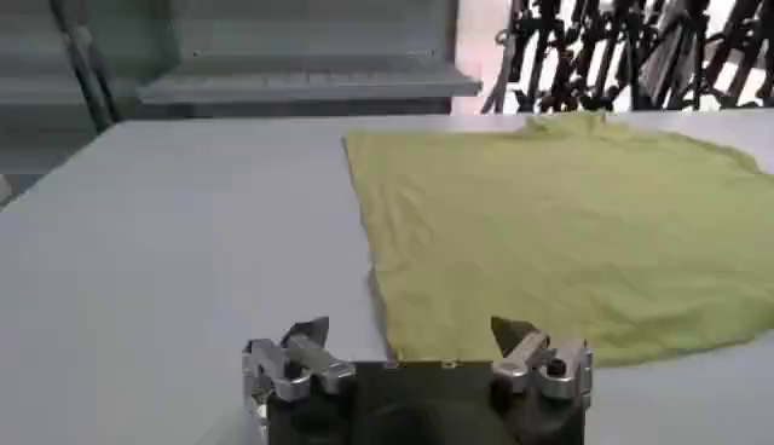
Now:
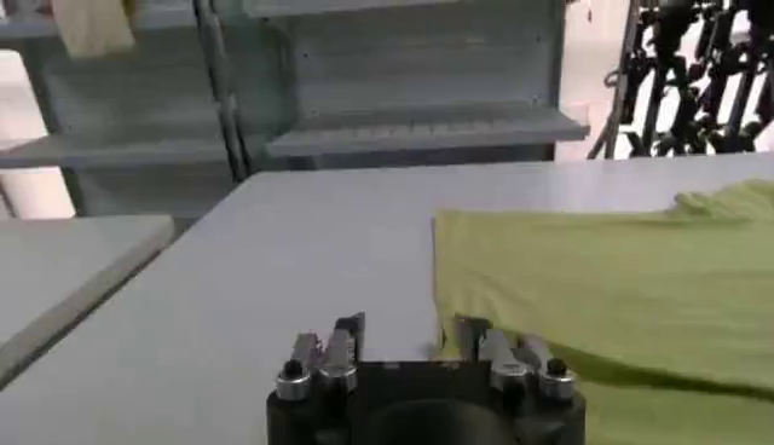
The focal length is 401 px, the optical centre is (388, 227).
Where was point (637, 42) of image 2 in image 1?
[525, 3]
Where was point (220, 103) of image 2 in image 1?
[68, 34]
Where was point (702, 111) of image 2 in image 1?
[575, 74]
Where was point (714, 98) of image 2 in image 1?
[584, 62]
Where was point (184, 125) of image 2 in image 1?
[20, 58]
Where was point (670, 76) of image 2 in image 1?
[551, 38]
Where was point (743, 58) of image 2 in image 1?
[608, 27]
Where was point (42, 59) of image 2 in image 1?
out of view
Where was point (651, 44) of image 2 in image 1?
[536, 5]
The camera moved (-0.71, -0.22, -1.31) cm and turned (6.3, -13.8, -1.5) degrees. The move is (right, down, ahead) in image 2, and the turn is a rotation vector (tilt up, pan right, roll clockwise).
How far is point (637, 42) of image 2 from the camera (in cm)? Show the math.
In image 1: (525, 3)
Lens distortion: small
Corrected for the turn = (525, 3) rotated by (-6.3, 13.8, 1.5) degrees = (639, 40)
Disparity in x = 639 − 637 = 2 px, too small to triangulate
Depth ≈ 119.7 cm
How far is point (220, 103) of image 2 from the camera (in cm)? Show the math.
In image 1: (68, 34)
Lens distortion: small
Corrected for the turn = (68, 34) rotated by (-6.3, 13.8, 1.5) degrees = (215, 102)
Disparity in x = 215 − 220 = -5 px, too small to triangulate
Depth ≈ 99.2 cm
